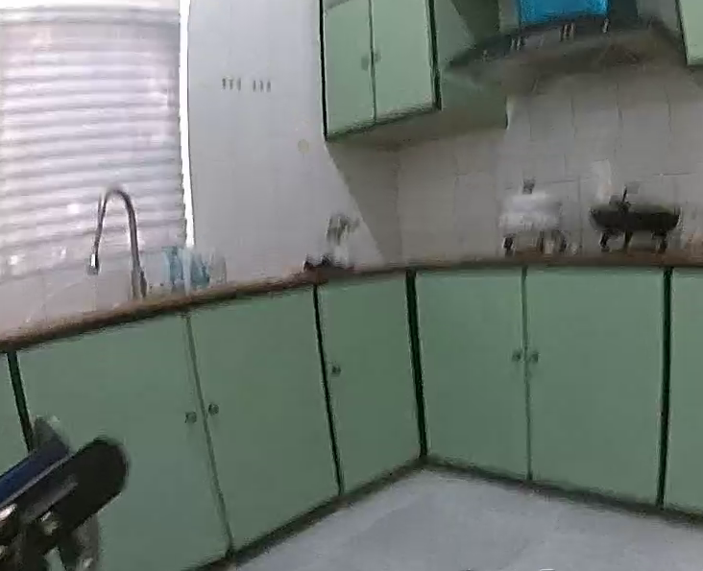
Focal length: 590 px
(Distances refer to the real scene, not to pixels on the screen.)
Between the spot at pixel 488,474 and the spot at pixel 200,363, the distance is 114.4 centimeters.
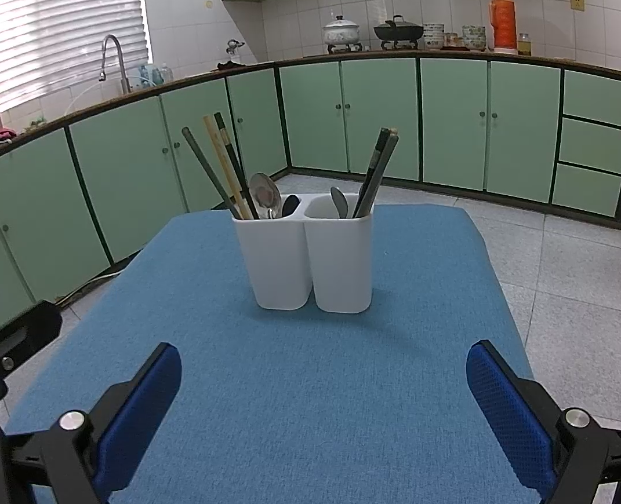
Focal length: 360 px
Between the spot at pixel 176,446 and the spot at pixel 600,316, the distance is 130.7 centimeters.
